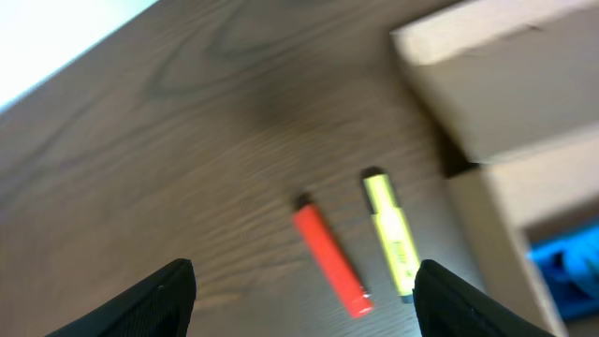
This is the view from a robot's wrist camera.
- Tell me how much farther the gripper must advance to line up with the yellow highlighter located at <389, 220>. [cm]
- 15.4 cm
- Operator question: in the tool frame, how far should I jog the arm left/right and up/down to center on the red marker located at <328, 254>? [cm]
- right: 2.3 cm, down: 10.8 cm
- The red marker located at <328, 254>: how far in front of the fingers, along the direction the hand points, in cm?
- 13.1 cm
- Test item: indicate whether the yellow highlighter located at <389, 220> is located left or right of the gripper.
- right
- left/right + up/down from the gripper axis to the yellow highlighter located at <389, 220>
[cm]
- right: 7.9 cm, down: 8.9 cm
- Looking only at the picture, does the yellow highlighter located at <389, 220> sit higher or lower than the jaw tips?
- higher
